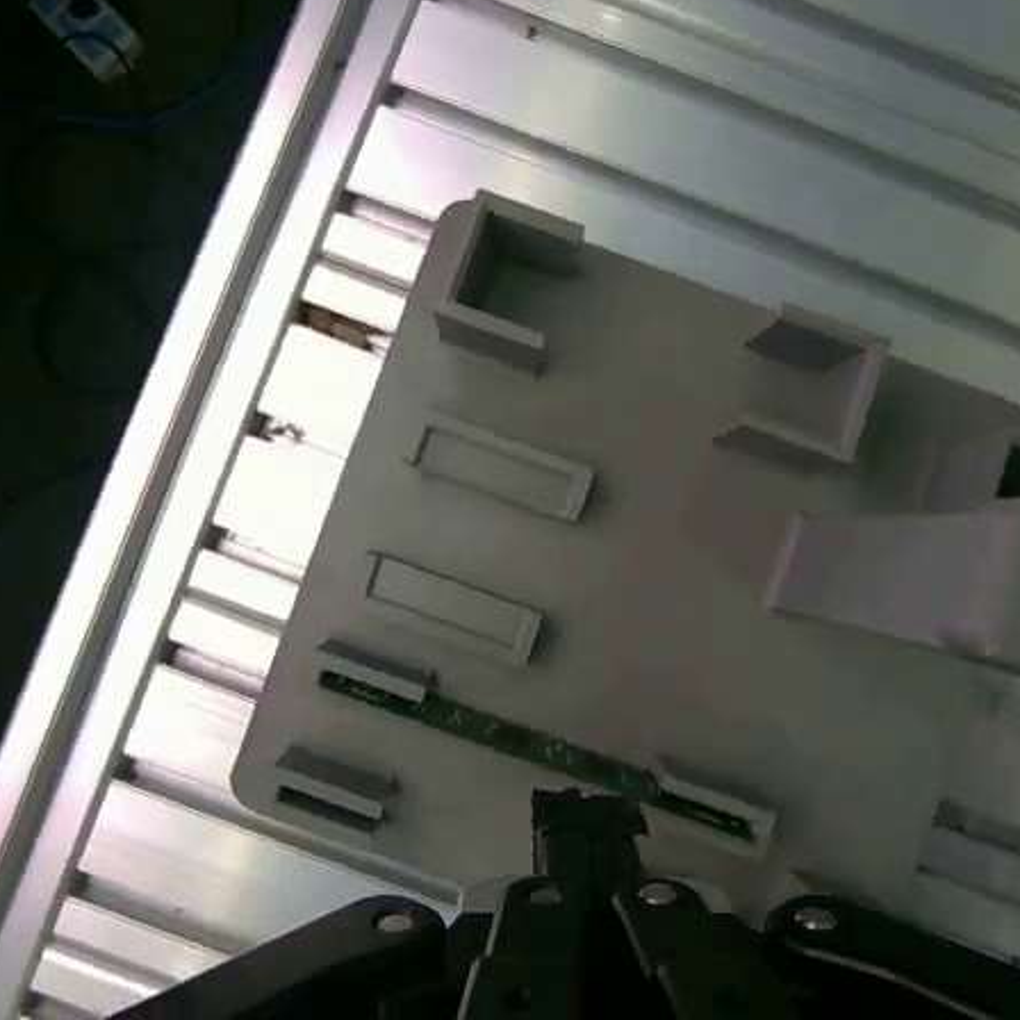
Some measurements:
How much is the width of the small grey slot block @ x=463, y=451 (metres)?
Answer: 0.018 metres
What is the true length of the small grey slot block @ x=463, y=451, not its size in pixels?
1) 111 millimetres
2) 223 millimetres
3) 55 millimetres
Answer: 3
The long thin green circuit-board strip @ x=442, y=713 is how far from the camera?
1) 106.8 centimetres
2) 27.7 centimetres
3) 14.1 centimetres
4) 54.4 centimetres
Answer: 2
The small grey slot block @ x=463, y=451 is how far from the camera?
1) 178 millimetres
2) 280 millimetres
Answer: 2
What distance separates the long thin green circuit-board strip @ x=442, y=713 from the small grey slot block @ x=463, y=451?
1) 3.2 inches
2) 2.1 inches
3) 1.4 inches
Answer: 1
